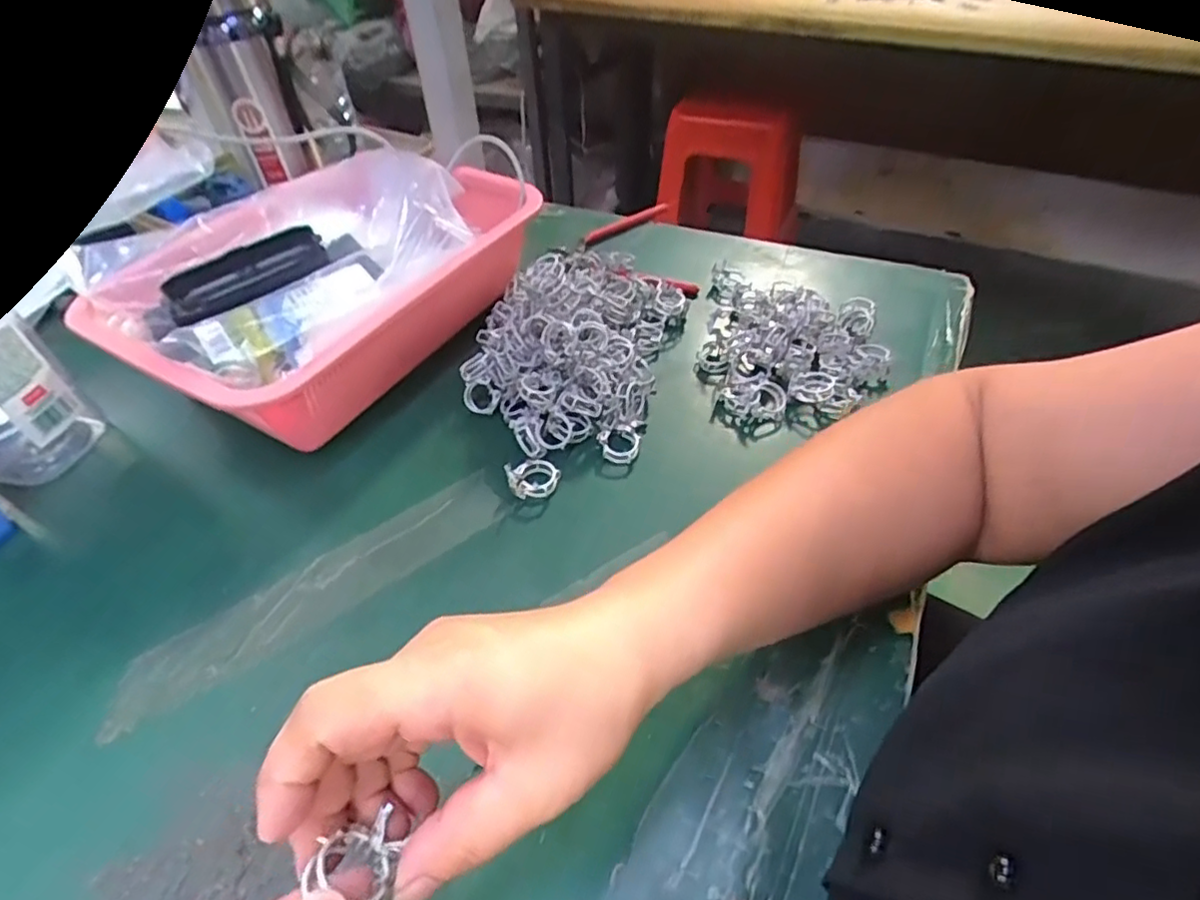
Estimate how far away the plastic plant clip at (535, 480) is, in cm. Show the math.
Endpoints: (505, 476), (560, 476)
True size ≈ 3.6 cm
Apparent size = 560 - 505 = 55 px
Focal length ≈ 630 px
Depth = focal length * true size / apparent size = 630 * 3.6 / 55 = 41.2 cm
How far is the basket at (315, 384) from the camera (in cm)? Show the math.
Endpoints: (95, 345), (541, 193)
True size ≈ 36.5 cm
Apparent size = sqrt((541 - 95)^2 + (345 - 193)^2) = 471 px
Depth = focal length * true size / apparent size = 630 * 36.5 / 471 = 48.8 cm
